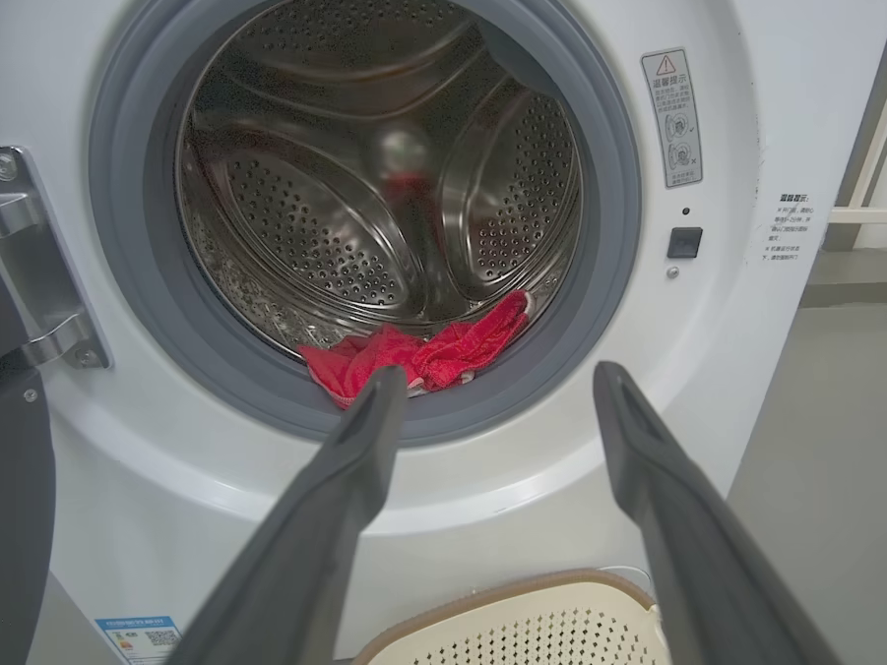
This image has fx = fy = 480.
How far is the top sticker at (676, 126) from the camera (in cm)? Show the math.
Real size: about 8.2 cm
Opposite edges: (662, 51), (688, 183)
Apparent size = sqrt((688 - 662)^2 + (183 - 51)^2) = 135 px
Depth = focal length * real size / apparent size = 480 * 8.2 / 135 = 29.2 cm
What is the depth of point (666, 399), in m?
0.384
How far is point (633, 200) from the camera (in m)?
0.315
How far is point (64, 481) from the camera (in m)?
0.335
